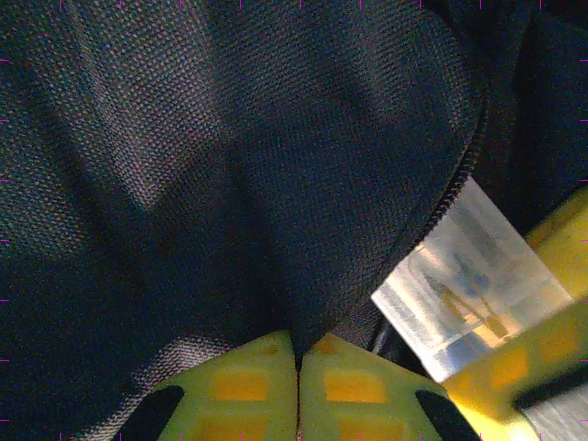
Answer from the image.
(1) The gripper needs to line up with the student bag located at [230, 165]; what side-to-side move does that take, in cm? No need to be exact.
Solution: Left by 2cm
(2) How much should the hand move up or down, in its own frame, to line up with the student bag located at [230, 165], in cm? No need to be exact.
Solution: Up by 4cm
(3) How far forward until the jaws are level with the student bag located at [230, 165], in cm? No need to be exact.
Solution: Roughly 2cm
